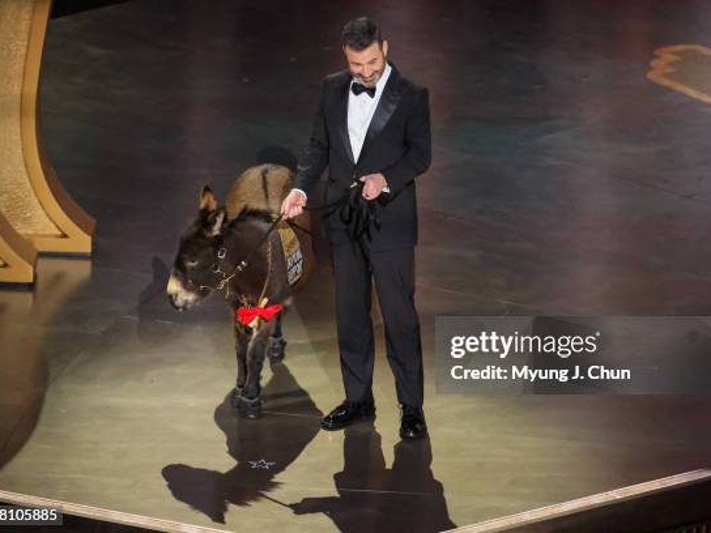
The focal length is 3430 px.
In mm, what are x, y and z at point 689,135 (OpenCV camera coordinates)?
(1909, -751, 19605)

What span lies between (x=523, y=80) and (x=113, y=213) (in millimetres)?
5376

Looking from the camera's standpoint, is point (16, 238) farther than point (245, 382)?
Yes

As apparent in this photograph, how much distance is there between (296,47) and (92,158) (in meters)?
4.75

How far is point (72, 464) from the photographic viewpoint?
1195 cm

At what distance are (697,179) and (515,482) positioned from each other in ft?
22.0

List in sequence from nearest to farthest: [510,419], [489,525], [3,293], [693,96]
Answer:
[489,525]
[510,419]
[3,293]
[693,96]

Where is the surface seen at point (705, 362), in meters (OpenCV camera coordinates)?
(1.39, 0.38, 13.65)

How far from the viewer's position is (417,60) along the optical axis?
2244 centimetres

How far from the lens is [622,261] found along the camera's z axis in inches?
624

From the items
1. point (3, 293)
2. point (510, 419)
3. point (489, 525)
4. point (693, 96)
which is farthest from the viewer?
point (693, 96)

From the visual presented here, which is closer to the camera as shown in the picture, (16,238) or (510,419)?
(510,419)

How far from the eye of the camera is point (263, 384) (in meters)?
13.3

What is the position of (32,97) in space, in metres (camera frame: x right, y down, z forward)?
(-1.48, -0.78, 15.72)

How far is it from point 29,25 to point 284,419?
358 centimetres

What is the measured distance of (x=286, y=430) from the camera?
12.5 m

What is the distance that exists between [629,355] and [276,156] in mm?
5318

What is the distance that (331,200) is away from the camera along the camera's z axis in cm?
1197

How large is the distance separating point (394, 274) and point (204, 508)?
1190 mm

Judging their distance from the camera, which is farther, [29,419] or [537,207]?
[537,207]

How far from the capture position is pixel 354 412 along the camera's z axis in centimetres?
1261

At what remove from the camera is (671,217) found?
56.0 ft

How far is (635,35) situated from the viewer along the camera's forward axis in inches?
936
